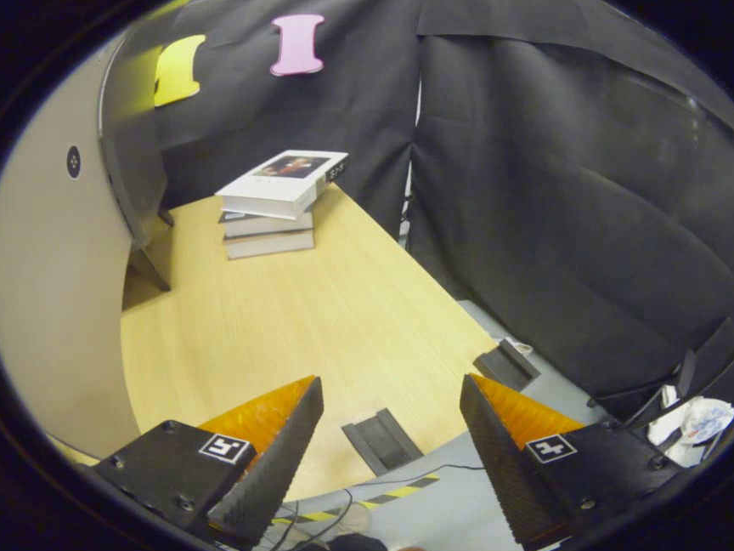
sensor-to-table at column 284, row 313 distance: 0.345 meters.
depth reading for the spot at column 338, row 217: 0.534 meters.
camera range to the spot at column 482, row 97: 0.600 meters.
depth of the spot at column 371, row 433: 0.213 meters.
